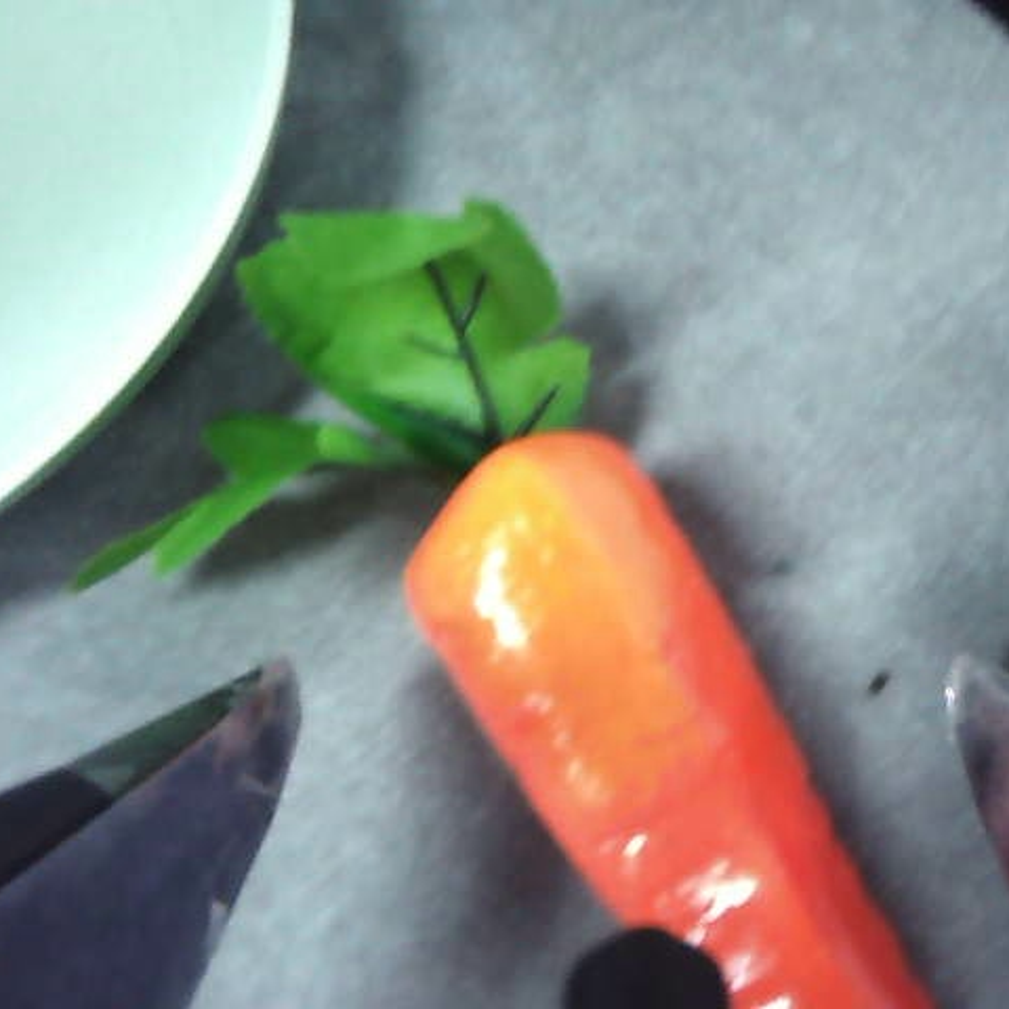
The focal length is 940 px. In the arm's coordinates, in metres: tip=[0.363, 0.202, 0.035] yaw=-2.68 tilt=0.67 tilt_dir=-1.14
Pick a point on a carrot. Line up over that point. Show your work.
Carrot: pixel (640, 717)
Spot straight below the gripper: (631, 684)
Gap right in the image ~ 0.000 m
Gap up in the image ~ -0.006 m
Image right, in the arm's axes = (cos(yaw), sin(yaw)) = (cos(-2.68), sin(-2.68)) = (-0.895, -0.445)
Image up, in the arm's axes = (-sin(yaw), cos(yaw)) = (0.445, -0.895)
Move = gap right * image right + gap up * image up = 0.000 * (-0.895, -0.445) + (-0.006) * (0.445, -0.895) = (-0.003, 0.005) m
Target = tip + move = (0.363, 0.202) + (-0.003, 0.005) = (0.360, 0.207) m
Length of the move = sqrt((-0.003)**2 + 0.005**2) = 0.006 m
Lined up before the move (within 0.02 m)? 0.006 < 0.02, so yes
